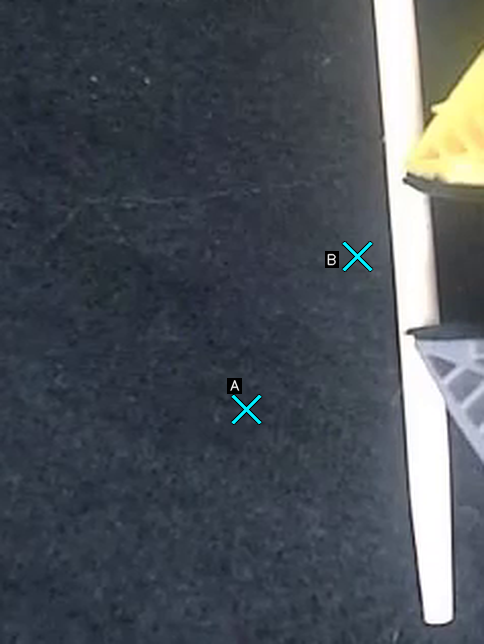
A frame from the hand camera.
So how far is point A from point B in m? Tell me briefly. About 0.027 m apart.
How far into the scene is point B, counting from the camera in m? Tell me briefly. About 0.131 m.
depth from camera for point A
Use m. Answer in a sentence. The camera is 0.133 m from point A.
